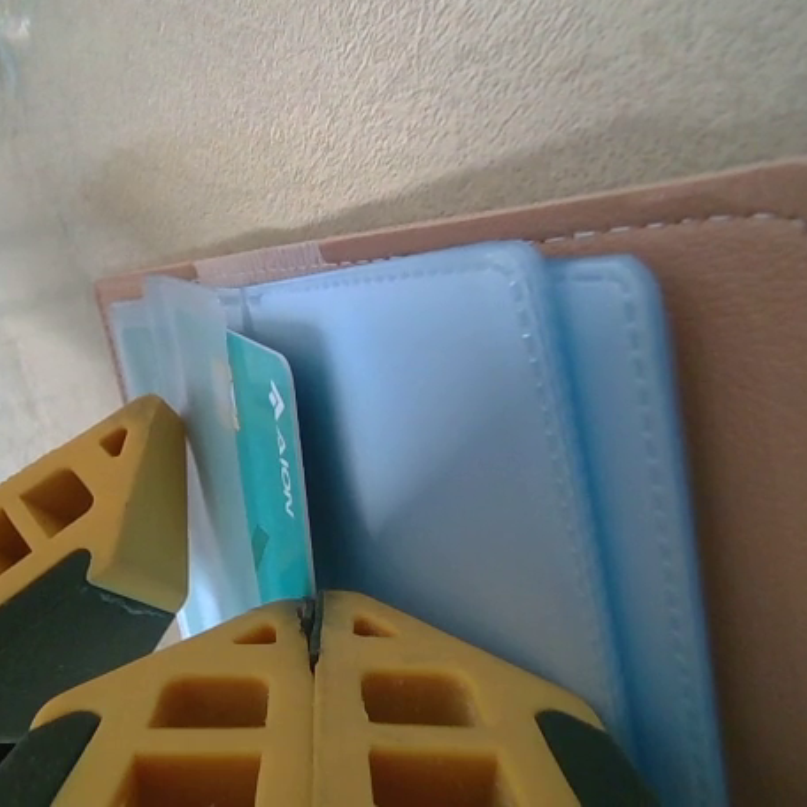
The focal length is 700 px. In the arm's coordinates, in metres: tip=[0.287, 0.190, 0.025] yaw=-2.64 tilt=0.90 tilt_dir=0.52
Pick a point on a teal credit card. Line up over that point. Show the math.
Teal credit card: pixel (261, 381)
Going straight down, the gripper lands at: (366, 601)
Error right in the picture ≈ -0.020 m
Error up in the picture ≈ 0.028 m
Picture right, in the arm's axes = (cos(yaw), sin(yaw)) = (cos(-2.64), sin(-2.64)) = (-0.877, -0.481)
Picture up, in the arm's axes = (-sin(yaw), cos(yaw)) = (0.481, -0.877)
Move = error right × picture right + error up × picture up = -0.020 × (-0.877, -0.481) + 0.028 × (0.481, -0.877) = (0.031, -0.015) m
Target = tip + move = (0.287, 0.190) + (0.031, -0.015) = (0.318, 0.175) m
Length of the move = √(0.031² + (-0.015)²) = 0.034 m
Lined up before moving (within 0.02 m)? 0.034 ≥ 0.02, so no
